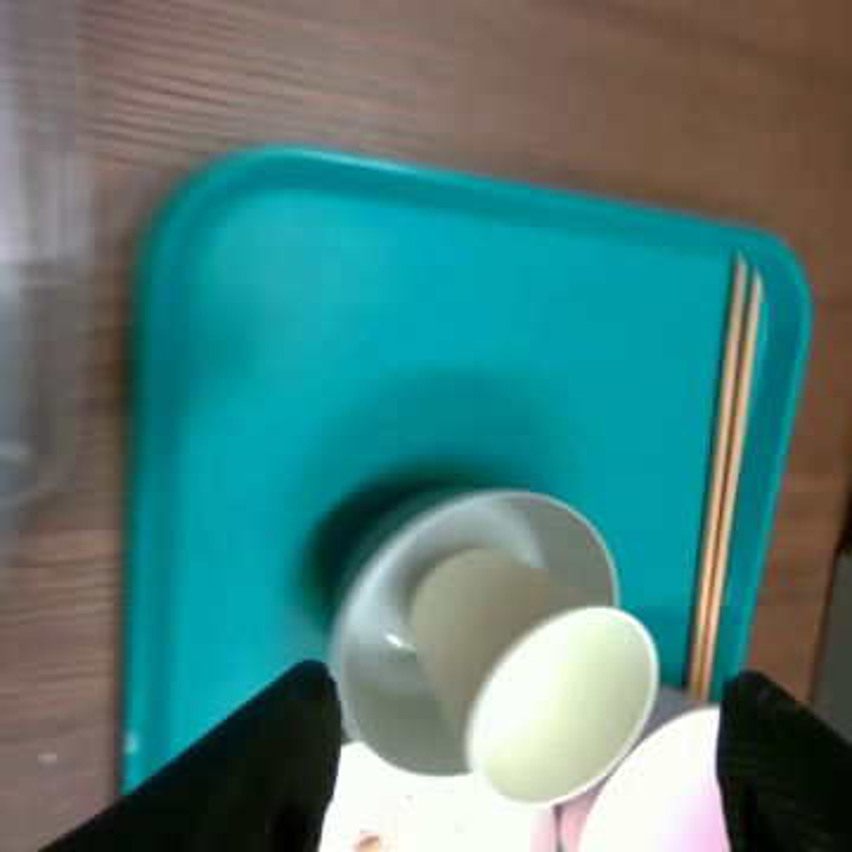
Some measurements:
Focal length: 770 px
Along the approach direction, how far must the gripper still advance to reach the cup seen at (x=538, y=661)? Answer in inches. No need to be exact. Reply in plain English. Ignoring sideways offset, the cup seen at (x=538, y=661) is ahead of the fingertips along the tool axis by 5 in.
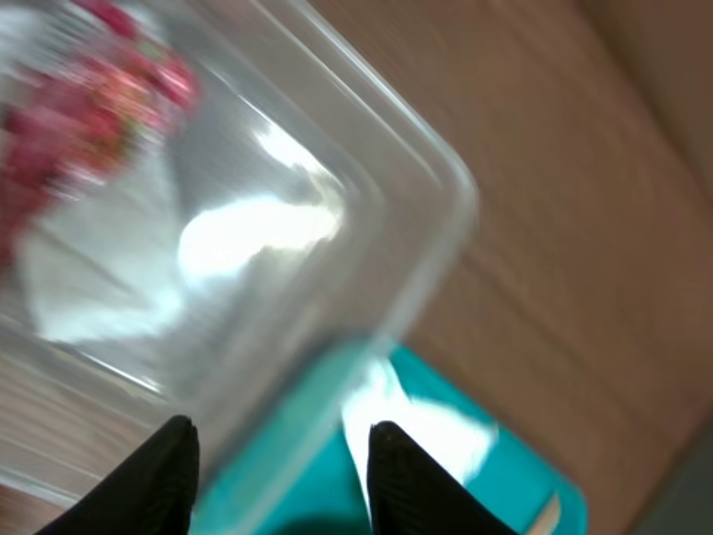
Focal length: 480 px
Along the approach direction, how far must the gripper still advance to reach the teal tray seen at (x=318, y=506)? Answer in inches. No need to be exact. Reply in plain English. Ignoring sideways offset, the teal tray seen at (x=318, y=506) is ahead of the fingertips along the tool axis by 6 in.
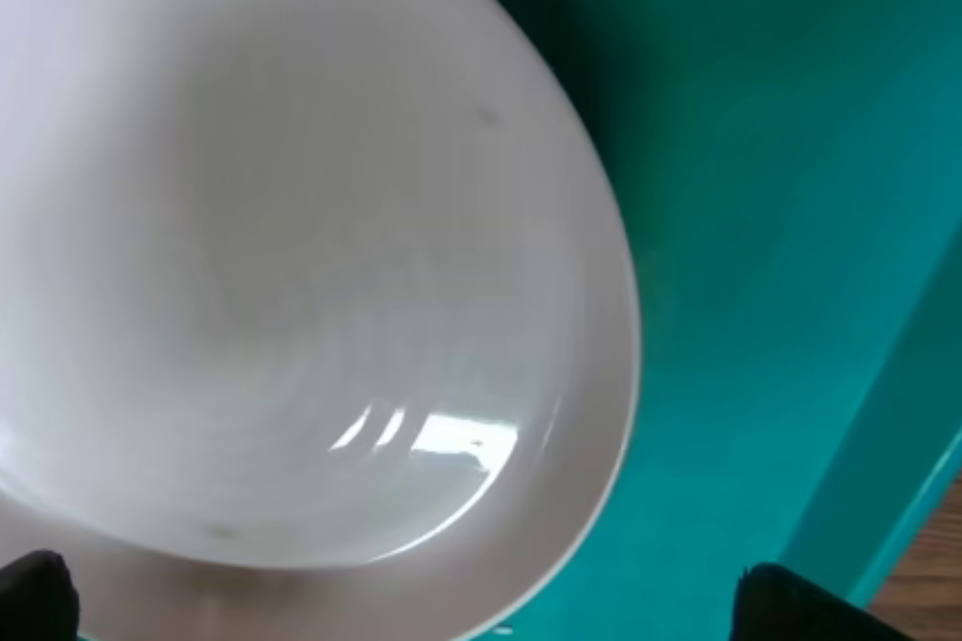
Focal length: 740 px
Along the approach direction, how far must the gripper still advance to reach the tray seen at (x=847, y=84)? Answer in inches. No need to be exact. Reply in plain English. Ignoring sideways offset, the tray seen at (x=847, y=84) is ahead of the fingertips along the tool axis by 2 in.
